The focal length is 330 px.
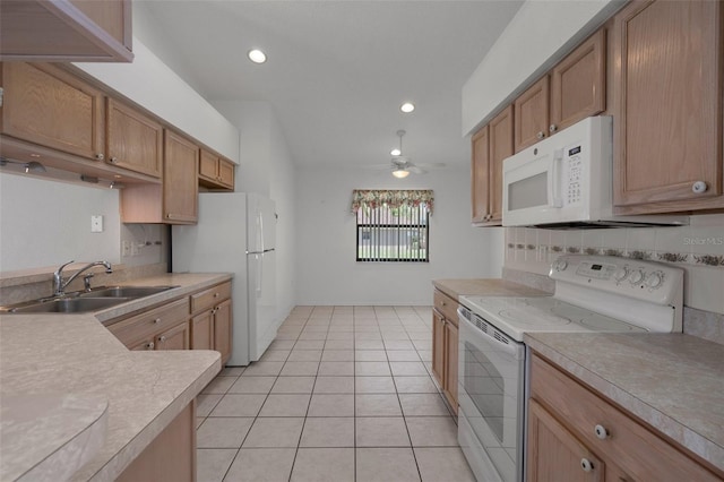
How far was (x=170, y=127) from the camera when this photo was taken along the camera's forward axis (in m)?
2.59

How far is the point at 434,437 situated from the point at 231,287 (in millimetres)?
2159

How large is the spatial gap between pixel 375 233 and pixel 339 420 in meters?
4.00

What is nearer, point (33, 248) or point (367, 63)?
point (33, 248)

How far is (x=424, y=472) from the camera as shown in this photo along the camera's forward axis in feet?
5.79

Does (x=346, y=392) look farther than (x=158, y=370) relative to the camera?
Yes

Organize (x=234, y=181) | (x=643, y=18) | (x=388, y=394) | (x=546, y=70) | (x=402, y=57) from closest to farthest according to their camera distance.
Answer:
(x=643, y=18), (x=546, y=70), (x=388, y=394), (x=402, y=57), (x=234, y=181)

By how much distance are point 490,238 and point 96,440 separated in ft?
20.3

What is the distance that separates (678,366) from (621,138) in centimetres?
79

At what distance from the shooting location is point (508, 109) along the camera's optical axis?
2.09 m

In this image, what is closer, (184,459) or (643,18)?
(184,459)

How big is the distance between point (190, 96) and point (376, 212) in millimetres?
3673

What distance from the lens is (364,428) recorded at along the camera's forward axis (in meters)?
2.16

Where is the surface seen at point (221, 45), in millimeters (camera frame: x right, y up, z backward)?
(-1287, 1783, -3002)

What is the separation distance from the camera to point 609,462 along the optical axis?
2.79 feet

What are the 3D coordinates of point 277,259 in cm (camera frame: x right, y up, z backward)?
(-113, -25, -439)

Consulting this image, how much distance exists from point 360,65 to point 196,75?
1.67 metres

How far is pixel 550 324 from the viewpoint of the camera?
136 centimetres

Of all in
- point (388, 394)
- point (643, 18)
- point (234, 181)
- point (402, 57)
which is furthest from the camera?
point (234, 181)

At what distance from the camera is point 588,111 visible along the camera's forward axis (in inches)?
54.4

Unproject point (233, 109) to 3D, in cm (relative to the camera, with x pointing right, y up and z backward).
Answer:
(-147, 151, -377)

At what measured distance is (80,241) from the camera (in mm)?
2168

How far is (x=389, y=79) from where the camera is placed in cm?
343
